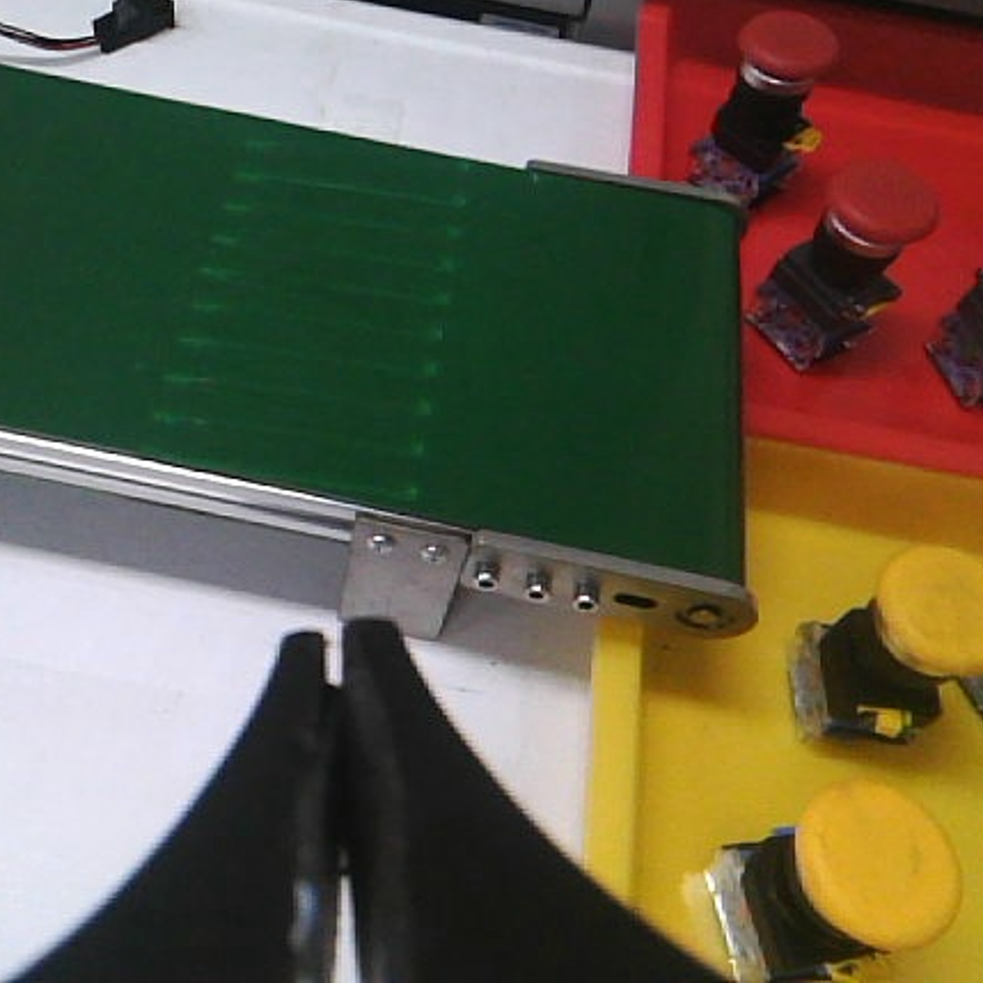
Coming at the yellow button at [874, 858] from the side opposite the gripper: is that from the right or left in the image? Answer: Right.
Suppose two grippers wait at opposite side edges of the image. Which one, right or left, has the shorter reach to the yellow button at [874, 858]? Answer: Right.
